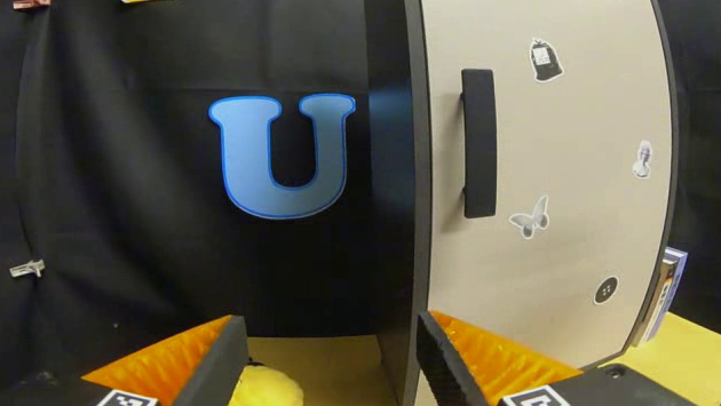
- Need the closer of the point at (x=64, y=222) and the point at (x=465, y=140) to the camera.
- The point at (x=465, y=140)
- Relative to the camera, is the point at (x=481, y=359) farther off than the dark vertical handle at (x=478, y=142)? Return a boolean.
- False
- How far does the point at (x=64, y=222) sit from the dark vertical handle at (x=478, y=142)?
- 87.9 cm
- Depth reading at the point at (x=483, y=255)?
- 35.8 cm
- Between the point at (x=304, y=54) and the point at (x=465, y=140), how far is it?
- 59.0 cm
- How far into the scene is the point at (x=105, y=199), counting from the camera?
- 69.1 cm
